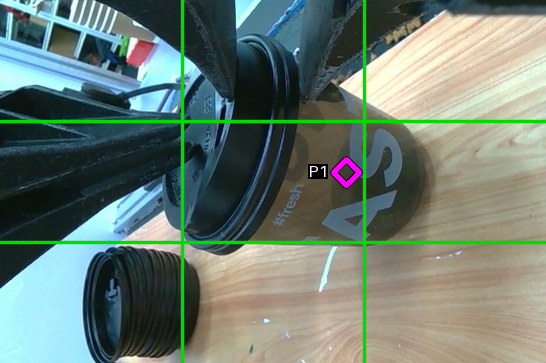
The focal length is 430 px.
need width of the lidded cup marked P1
7.4 centimeters
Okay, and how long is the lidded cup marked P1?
11.0 centimeters
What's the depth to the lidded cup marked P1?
16.1 centimeters
